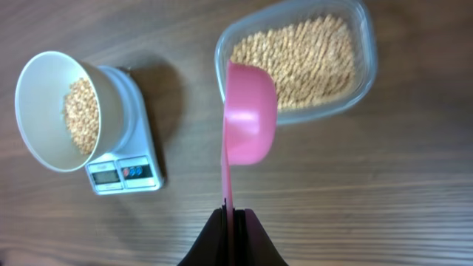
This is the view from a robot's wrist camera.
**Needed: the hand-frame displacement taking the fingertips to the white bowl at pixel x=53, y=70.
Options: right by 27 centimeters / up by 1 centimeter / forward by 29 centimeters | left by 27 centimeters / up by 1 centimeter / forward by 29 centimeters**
left by 27 centimeters / up by 1 centimeter / forward by 29 centimeters

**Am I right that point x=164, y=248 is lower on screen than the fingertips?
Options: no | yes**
yes

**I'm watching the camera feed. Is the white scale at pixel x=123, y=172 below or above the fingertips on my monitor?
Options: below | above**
above

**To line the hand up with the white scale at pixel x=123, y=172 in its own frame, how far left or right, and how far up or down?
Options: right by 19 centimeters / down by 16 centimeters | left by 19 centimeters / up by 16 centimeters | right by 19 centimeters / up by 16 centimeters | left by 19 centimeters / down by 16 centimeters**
left by 19 centimeters / down by 16 centimeters

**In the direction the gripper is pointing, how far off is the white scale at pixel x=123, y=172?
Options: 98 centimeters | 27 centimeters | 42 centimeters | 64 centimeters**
27 centimeters

